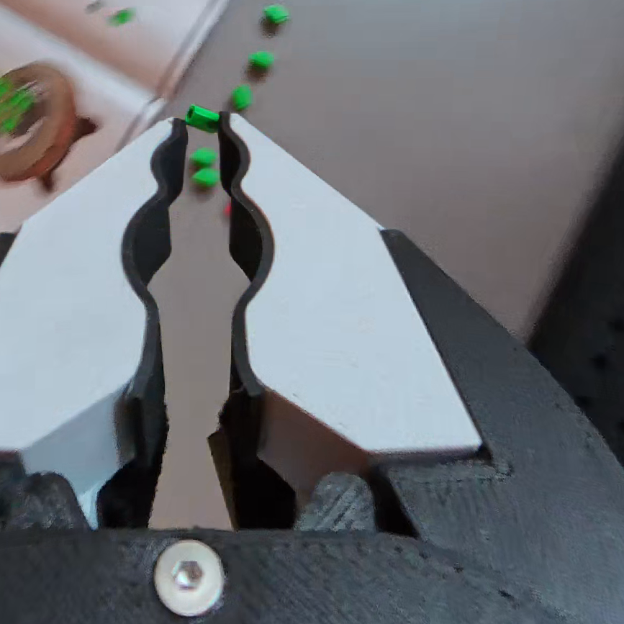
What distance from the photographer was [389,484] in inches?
2.74

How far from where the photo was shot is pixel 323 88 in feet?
1.042

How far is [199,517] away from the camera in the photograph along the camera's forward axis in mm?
329

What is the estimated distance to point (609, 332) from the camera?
0.340m

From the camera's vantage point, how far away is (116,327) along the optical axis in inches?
3.07

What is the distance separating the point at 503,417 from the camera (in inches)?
3.03

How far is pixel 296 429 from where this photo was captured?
7.3 cm

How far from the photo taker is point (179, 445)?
32.3cm

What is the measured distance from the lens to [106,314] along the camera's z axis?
7.9 cm
